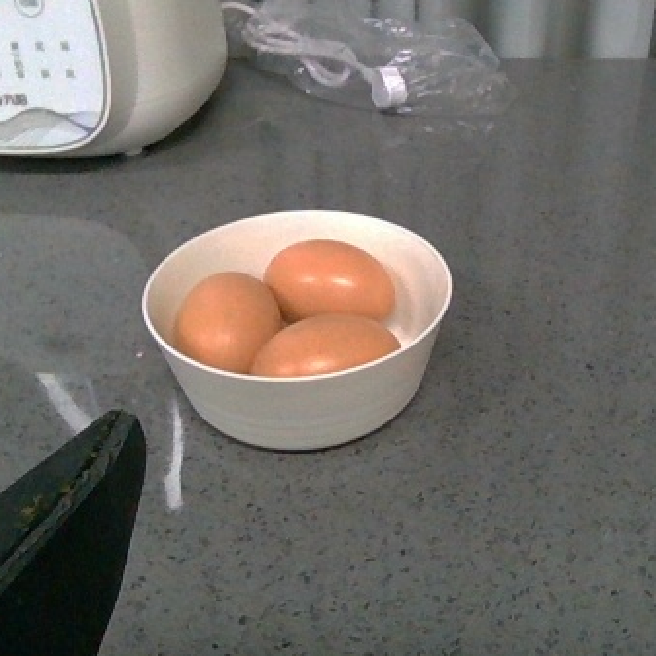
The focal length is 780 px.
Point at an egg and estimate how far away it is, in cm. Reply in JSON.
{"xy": [322, 345], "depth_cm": 27.2}
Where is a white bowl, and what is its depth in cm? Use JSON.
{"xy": [308, 413], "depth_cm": 26.3}
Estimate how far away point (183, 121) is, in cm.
53.2
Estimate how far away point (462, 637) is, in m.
0.22
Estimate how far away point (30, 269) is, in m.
0.40
